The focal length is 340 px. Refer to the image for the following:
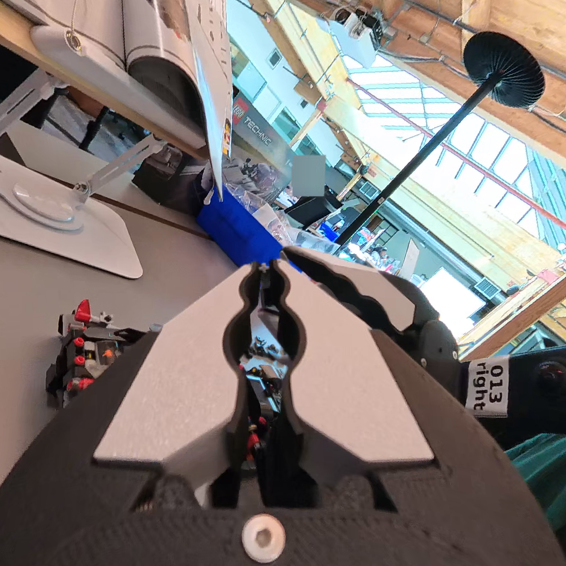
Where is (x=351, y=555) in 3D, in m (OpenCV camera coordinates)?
(0.009, 0.038, 0.046)

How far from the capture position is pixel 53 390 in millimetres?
208

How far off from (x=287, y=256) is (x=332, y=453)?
125 millimetres

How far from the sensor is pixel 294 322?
99 millimetres

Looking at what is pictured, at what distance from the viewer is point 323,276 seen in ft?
0.616

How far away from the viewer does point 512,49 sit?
147.9cm

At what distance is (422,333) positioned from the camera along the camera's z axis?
225 mm

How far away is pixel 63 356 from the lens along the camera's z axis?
22.0 centimetres

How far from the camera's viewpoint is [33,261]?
308 millimetres

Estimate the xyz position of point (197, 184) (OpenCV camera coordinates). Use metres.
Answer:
(-0.180, -0.203, 0.724)

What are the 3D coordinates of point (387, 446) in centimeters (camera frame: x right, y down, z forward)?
(2.0, 3.1, 6.5)

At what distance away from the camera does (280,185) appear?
958mm

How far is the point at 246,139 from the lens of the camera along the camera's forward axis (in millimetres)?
731

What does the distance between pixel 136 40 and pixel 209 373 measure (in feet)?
1.027
